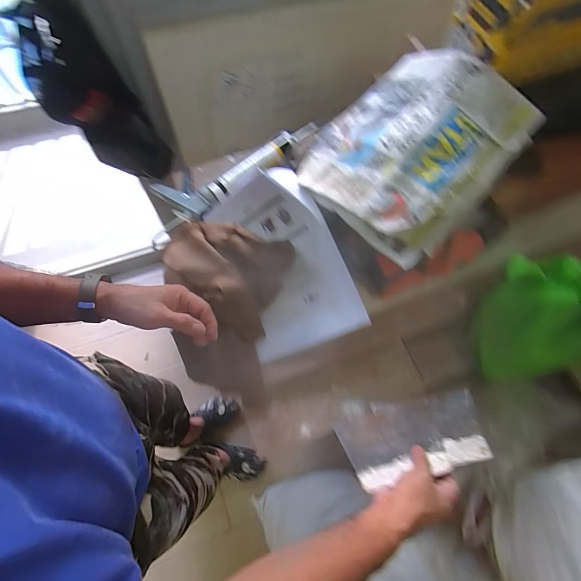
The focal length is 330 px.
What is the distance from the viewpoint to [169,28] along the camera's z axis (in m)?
0.71

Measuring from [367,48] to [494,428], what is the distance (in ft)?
3.06

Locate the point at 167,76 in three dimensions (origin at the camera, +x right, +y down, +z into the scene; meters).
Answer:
(-0.291, -0.504, 0.779)

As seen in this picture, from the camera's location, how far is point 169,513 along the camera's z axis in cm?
54.8

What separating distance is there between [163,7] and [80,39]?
0.579 ft

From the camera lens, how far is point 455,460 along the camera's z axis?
0.44 m

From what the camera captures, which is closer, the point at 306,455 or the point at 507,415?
the point at 507,415

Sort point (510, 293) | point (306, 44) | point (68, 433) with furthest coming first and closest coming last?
point (306, 44), point (510, 293), point (68, 433)

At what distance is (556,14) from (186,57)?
0.68 m

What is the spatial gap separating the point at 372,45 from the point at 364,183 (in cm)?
59.9

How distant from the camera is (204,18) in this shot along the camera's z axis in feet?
2.34

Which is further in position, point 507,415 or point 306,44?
point 306,44

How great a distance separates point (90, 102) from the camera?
66.8 cm

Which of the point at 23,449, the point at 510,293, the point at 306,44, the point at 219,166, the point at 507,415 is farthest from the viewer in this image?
the point at 306,44

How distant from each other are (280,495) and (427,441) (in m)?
0.82

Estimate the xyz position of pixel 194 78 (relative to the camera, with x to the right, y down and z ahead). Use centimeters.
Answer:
(-22.7, -50.1, 78.0)

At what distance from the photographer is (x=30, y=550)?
0.614 feet

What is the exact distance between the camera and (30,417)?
0.762ft

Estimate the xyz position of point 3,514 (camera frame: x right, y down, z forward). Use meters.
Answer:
(-0.160, 0.125, 0.185)

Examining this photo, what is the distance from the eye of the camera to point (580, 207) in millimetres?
577

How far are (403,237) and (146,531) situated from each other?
0.58m

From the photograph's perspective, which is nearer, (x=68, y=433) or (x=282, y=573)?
(x=68, y=433)

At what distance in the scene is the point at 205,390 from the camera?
126.5cm
